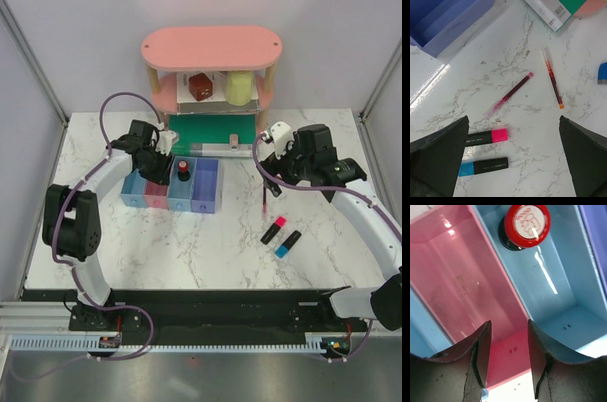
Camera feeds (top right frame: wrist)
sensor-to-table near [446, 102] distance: 13.4 inches
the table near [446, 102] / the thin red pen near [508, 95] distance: 5.1 inches
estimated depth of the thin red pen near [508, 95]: 13.6 inches
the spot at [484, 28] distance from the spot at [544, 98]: 7.8 inches
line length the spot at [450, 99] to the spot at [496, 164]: 6.6 inches
